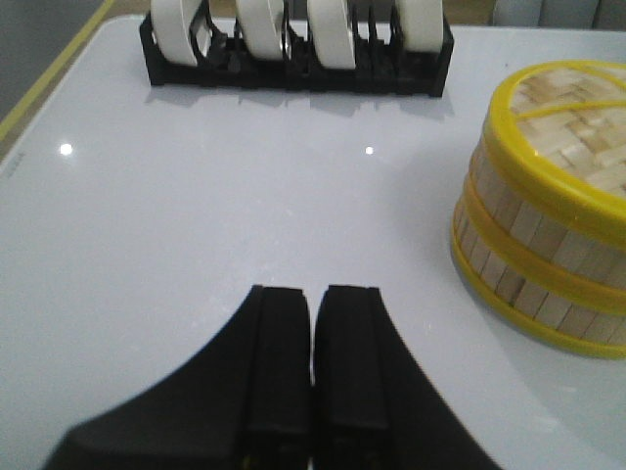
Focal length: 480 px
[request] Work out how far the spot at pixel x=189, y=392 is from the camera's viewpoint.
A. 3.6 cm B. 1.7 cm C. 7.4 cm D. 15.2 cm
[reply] C
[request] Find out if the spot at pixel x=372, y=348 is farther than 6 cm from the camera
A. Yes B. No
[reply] A
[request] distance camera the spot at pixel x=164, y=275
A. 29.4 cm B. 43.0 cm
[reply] B
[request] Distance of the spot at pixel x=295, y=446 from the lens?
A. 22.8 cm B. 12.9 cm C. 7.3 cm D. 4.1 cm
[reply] C
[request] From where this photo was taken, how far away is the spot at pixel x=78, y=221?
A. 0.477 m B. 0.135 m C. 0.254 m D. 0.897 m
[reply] A
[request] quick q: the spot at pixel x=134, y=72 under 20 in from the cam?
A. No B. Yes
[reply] A
